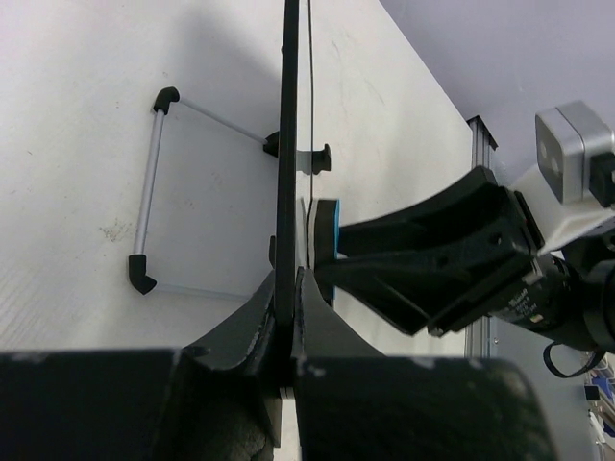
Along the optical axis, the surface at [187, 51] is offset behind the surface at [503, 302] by 9.3 cm.
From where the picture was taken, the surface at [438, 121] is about 68.2 cm away.
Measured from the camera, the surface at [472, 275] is 21.9 cm away.
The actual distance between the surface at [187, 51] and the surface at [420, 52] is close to 57.6 cm.
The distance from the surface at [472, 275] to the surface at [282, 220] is 15.5 cm.
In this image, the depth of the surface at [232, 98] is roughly 34.9 cm.
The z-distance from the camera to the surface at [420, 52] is 75.1 cm.
